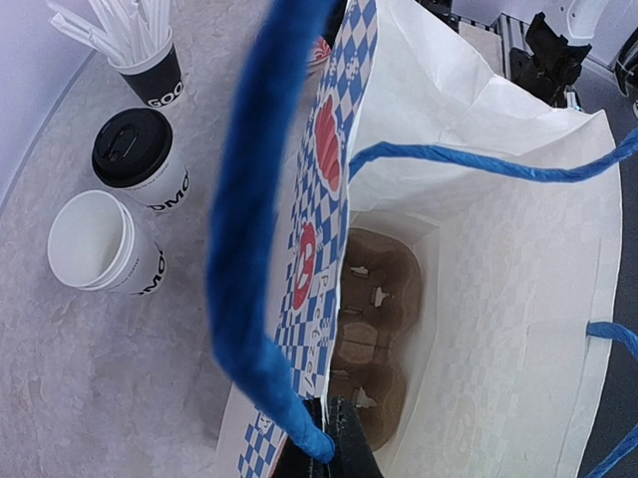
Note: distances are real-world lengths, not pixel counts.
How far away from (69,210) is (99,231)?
48mm

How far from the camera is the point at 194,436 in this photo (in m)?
0.324

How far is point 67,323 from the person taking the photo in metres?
0.355

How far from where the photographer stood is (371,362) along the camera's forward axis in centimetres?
33.4

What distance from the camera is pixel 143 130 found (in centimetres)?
29.5

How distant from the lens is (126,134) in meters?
0.294

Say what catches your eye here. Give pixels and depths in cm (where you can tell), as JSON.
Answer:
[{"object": "blue handle", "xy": [254, 229]}, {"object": "open cup", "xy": [98, 244], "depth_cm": 32.0}, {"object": "cardboard cup carrier", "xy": [371, 330], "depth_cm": 34.2}]

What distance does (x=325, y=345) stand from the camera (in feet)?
0.318

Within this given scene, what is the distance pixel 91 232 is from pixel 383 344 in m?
0.314

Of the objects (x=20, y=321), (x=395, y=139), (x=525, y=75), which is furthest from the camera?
(x=525, y=75)

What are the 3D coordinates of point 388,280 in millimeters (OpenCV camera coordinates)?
(68, 41, 347)

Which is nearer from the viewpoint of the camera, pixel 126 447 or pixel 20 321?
pixel 126 447

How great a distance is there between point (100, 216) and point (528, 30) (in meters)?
0.580

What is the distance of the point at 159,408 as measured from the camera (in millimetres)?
331

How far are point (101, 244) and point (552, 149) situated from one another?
1.389 feet

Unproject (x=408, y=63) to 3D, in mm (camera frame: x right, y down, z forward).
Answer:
(44, -88, 156)

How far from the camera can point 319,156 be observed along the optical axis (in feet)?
0.434

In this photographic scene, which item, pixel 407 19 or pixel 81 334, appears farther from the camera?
pixel 81 334
